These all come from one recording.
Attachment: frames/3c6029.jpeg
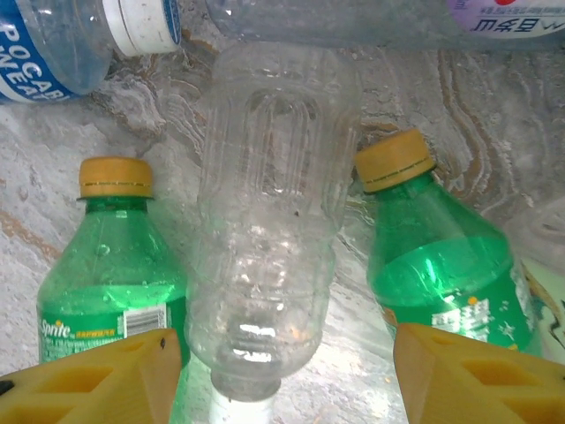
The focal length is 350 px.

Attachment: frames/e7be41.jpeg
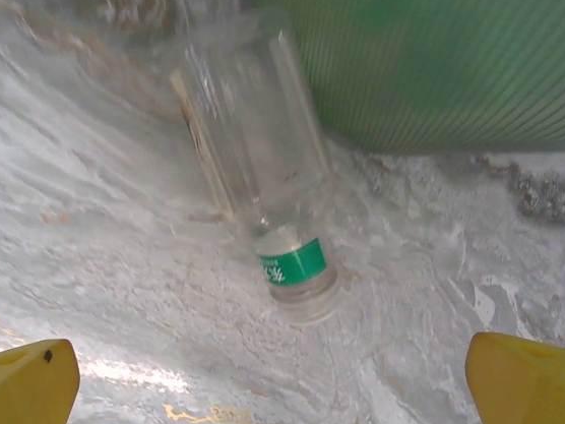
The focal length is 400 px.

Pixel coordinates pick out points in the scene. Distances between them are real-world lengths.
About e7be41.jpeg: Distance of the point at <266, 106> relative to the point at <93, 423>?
approximately 191 mm
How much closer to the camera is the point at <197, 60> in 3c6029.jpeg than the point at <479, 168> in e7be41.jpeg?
143 mm
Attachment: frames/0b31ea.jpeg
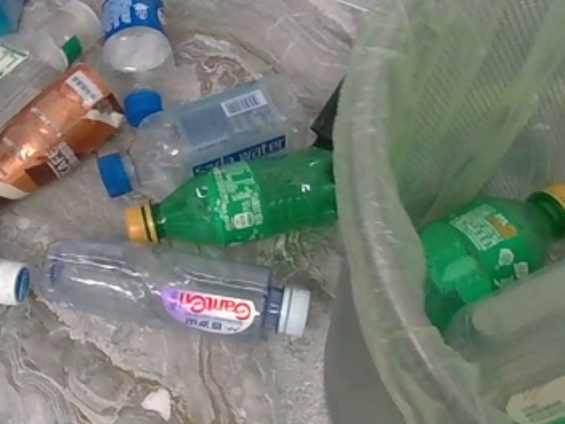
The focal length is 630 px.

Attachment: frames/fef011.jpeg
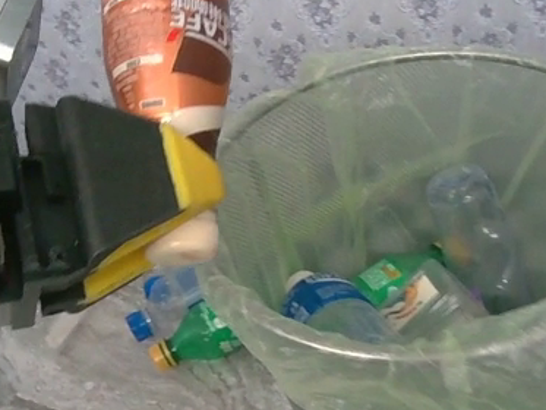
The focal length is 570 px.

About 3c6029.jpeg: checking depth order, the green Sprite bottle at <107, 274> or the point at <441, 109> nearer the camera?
the green Sprite bottle at <107, 274>
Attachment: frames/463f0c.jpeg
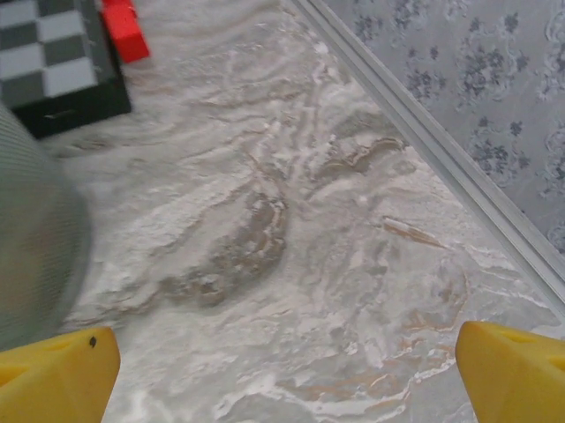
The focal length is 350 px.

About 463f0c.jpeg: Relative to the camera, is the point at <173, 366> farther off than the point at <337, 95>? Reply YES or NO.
NO
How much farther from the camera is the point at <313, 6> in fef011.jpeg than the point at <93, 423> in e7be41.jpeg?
445 mm
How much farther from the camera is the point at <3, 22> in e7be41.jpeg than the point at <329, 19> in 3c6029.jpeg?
45 mm
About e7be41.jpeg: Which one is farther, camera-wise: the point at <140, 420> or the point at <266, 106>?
the point at <140, 420>
